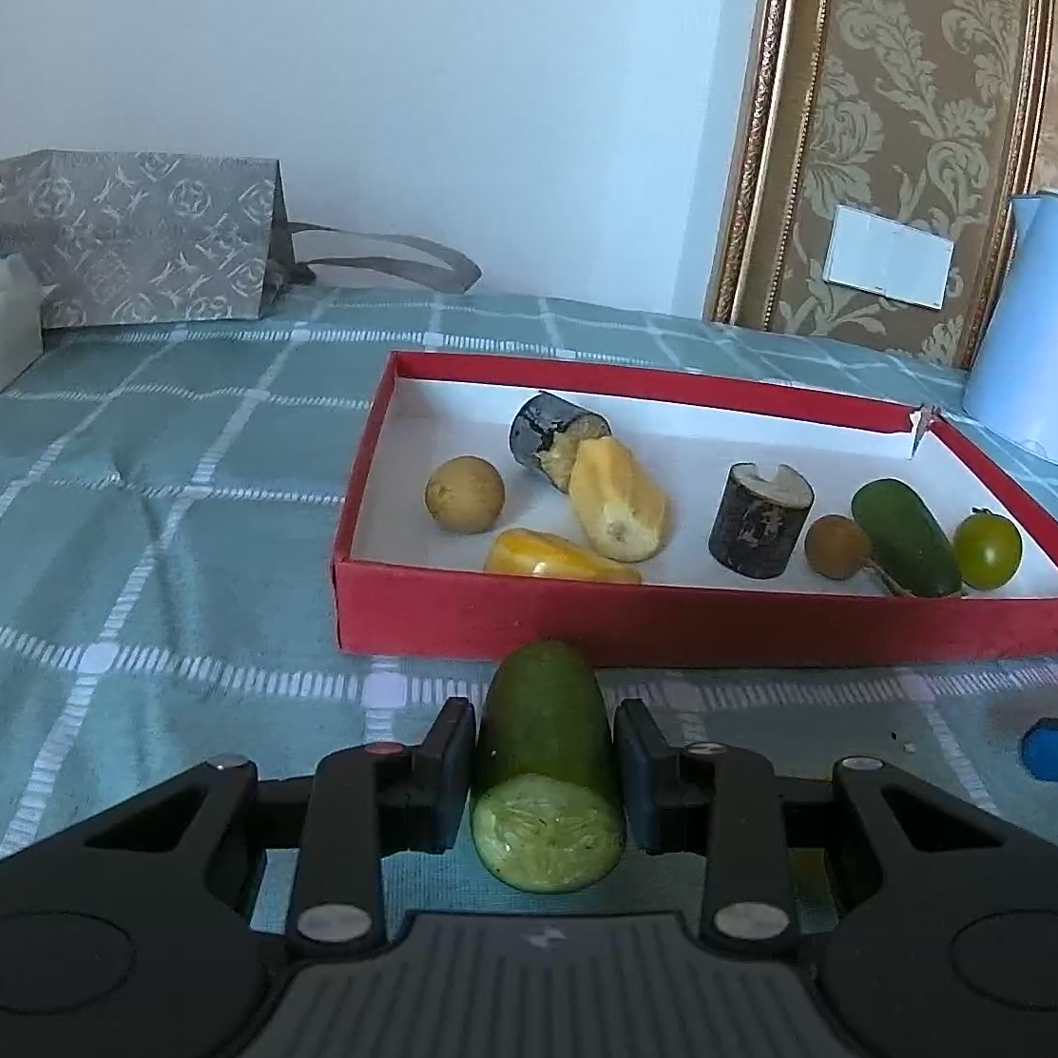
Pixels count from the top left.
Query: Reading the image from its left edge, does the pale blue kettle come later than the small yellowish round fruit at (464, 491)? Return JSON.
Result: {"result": "yes"}
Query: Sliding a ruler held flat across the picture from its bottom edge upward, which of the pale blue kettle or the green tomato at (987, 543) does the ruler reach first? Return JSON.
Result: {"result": "the green tomato"}
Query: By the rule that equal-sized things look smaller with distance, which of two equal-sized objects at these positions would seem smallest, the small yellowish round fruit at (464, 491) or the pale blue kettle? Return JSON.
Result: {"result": "the pale blue kettle"}
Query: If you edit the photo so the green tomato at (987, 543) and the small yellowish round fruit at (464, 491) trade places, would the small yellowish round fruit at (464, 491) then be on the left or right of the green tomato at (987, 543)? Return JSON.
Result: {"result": "right"}
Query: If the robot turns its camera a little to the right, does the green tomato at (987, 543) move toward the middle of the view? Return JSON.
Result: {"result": "yes"}
